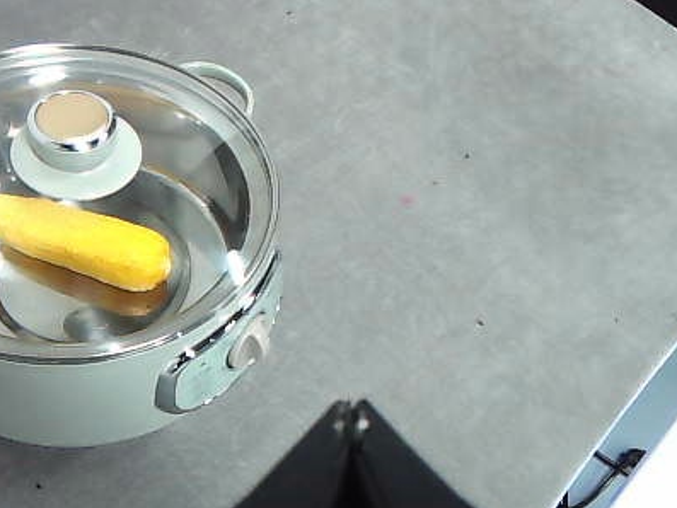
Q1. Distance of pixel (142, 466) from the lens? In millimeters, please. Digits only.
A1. 521

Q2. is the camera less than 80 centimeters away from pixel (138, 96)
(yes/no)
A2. Yes.

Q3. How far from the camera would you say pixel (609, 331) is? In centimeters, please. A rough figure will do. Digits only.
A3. 65

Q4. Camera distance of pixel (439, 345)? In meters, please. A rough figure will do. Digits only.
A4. 0.61

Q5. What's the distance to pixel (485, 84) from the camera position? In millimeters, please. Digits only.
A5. 804

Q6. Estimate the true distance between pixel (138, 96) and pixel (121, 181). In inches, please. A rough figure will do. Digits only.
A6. 4

